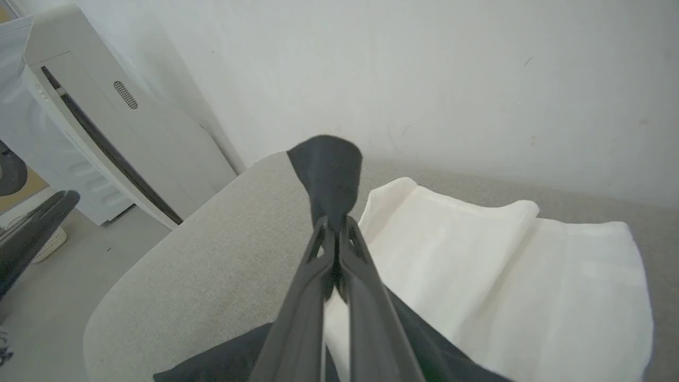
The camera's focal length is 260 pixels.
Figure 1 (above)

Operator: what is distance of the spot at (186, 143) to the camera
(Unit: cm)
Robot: 90.1 cm
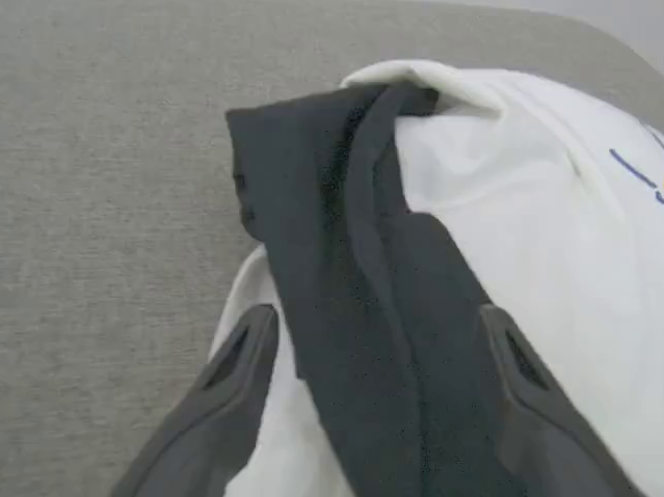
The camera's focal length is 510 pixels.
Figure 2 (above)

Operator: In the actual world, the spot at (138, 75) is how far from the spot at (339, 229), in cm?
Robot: 16.1 cm
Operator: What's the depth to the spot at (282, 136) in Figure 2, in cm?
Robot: 17.7 cm
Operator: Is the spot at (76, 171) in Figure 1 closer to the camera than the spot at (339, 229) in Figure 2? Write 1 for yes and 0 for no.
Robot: 0
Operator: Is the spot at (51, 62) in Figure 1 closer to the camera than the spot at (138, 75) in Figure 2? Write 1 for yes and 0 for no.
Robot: 0
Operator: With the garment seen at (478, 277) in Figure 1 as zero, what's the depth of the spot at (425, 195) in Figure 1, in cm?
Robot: 10.2 cm
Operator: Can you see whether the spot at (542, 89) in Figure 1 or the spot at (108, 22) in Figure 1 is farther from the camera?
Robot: the spot at (108, 22) in Figure 1
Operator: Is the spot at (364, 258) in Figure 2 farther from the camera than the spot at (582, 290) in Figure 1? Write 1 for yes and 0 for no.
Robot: 0
